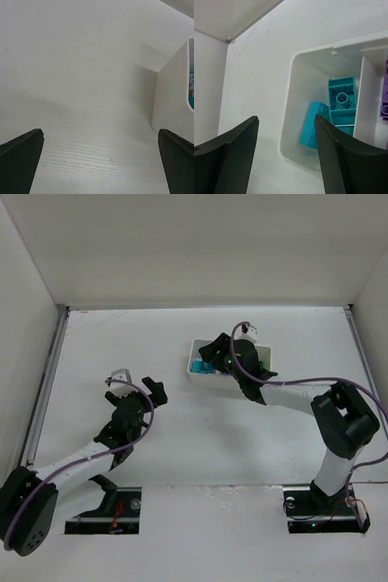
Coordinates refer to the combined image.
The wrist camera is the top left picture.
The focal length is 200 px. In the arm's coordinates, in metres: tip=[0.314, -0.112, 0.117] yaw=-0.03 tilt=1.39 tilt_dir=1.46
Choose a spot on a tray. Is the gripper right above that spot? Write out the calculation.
Tray: at (170, 104)
Where the gripper would land: (67, 163)
Offset right in the picture ≈ 0.127 m
Offset up in the picture ≈ 0.084 m
Picture right, in the arm's axes = (cos(yaw), sin(yaw)) = (cos(-0.03), sin(-0.03)) = (1.000, -0.030)
Picture up, in the arm's axes = (-sin(yaw), cos(yaw)) = (0.030, 1.000)
Move = offset right × picture right + offset up × picture up = 0.127 × (1.000, -0.030) + 0.084 × (0.030, 1.000) = (0.130, 0.080) m
Target = tip + move = (0.314, -0.112) + (0.130, 0.080) = (0.444, -0.032) m
Length of the move = √(0.130² + 0.080²) = 0.153 m
Lined up (within 0.02 m)? 0.153 ≥ 0.02, so no
